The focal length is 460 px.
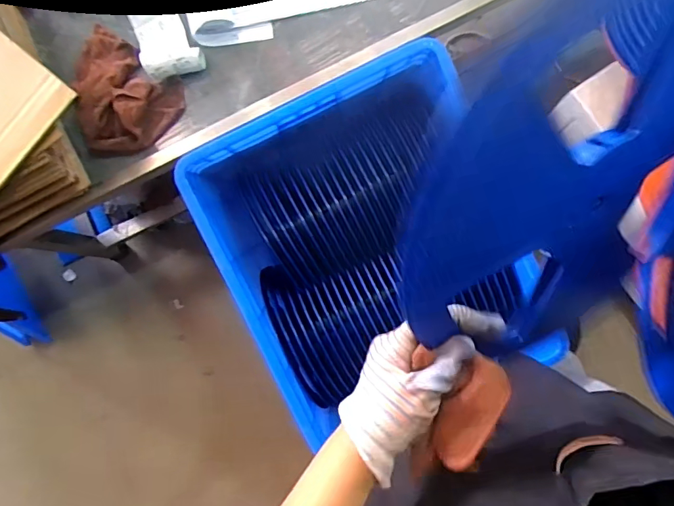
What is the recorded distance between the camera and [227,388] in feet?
4.294

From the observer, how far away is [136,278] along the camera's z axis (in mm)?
1257

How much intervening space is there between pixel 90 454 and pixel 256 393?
47.0 cm

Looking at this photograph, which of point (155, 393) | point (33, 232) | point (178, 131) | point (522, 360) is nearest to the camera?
point (522, 360)

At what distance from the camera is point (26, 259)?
48.63 inches

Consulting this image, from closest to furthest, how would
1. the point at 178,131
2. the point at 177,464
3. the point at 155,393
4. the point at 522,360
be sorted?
the point at 522,360 → the point at 178,131 → the point at 155,393 → the point at 177,464

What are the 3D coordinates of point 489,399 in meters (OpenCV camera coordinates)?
(0.113, 0.108, 0.341)

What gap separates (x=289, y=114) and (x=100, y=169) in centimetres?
35.8

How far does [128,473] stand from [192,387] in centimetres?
35.7

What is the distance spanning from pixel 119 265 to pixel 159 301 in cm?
14.2

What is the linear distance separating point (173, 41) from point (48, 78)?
212 mm

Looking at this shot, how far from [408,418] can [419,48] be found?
0.613 metres

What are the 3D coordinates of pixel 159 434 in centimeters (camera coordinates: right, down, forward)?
(-50.6, 51.5, 131.8)

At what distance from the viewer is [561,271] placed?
0.365 meters

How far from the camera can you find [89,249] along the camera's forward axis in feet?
3.793

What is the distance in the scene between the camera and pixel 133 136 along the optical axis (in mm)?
787

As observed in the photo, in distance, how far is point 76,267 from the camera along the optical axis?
1.250 meters

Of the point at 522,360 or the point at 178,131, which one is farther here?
the point at 178,131

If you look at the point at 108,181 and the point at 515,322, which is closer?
the point at 515,322

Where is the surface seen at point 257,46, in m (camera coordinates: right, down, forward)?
(-0.140, -0.365, 0.817)

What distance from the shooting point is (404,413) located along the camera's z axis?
0.336 metres

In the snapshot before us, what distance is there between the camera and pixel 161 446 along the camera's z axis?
1344 mm

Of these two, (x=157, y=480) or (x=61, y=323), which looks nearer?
(x=61, y=323)
